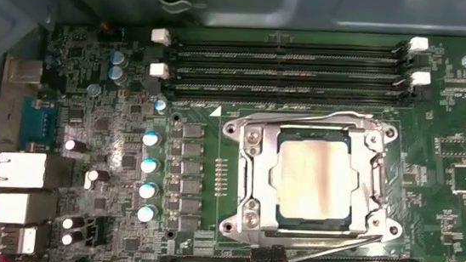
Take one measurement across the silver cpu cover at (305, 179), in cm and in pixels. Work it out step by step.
Actual size ≈ 8.3 cm
Edges: (238, 181), (385, 178)
Size in the image = √((385 - 238)² + (181 - 178)²) = 147 px
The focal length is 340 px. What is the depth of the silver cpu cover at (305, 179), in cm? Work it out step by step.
Distance = focal length · actual size / size in the image = 340 · 8.3 / 147 = 19.2 cm
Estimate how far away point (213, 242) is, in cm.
18.8
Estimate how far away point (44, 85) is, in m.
0.178
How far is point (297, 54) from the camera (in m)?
0.203
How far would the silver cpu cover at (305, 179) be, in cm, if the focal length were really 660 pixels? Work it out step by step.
Distance = focal length · actual size / size in the image = 660 · 8.3 / 147 = 37.3 cm
